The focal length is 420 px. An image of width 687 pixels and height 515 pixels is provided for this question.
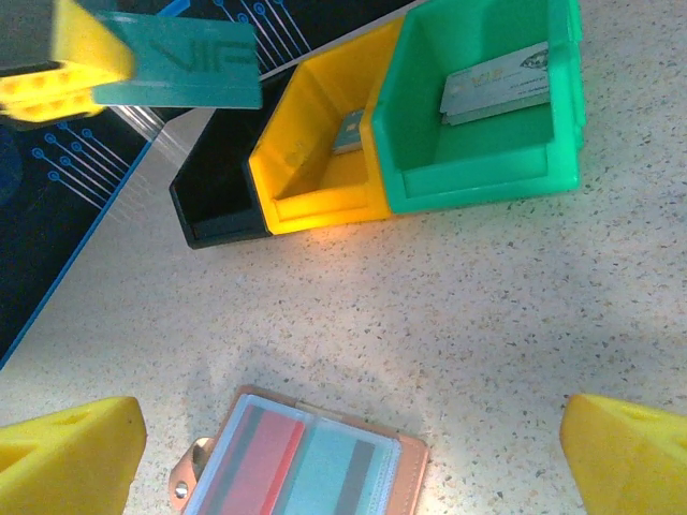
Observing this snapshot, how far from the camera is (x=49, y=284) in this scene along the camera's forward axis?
0.721 metres

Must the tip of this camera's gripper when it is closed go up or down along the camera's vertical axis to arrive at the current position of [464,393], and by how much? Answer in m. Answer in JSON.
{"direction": "down", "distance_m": 0.038}

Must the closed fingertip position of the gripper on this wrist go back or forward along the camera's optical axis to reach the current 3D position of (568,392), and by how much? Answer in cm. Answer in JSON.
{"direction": "forward", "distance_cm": 11.2}

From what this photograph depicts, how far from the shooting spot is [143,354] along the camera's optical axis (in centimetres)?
42.8

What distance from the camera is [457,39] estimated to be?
0.352 metres

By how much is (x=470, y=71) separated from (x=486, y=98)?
0.045 metres

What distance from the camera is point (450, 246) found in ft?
0.965

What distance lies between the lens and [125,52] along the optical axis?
0.700ft

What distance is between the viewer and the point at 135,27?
222 millimetres

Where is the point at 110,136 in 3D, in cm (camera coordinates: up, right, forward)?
(24.9, -46.7, 82.7)

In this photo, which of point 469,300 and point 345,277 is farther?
point 345,277

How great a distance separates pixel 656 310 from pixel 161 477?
1.133 ft

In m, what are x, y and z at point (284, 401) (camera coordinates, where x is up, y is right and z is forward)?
(-0.099, -0.042, 0.296)

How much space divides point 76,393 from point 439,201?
0.441 metres

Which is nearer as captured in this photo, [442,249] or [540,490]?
[540,490]

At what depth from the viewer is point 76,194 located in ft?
2.520

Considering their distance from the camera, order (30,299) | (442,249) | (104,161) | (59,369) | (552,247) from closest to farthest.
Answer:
(552,247) < (442,249) < (59,369) < (30,299) < (104,161)

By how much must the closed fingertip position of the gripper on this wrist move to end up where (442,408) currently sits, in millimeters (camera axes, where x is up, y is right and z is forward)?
(-47, 53, 141)

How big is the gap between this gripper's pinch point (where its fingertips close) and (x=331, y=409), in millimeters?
190

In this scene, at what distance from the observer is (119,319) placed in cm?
50.0

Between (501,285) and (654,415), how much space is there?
0.184 metres

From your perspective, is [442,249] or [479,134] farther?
[479,134]

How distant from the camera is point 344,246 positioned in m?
0.354

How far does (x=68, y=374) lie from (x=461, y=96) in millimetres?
525

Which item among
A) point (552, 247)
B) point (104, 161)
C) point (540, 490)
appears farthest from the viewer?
point (104, 161)

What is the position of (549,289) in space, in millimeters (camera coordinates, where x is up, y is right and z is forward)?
(-16, 116, 239)

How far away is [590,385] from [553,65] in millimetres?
167
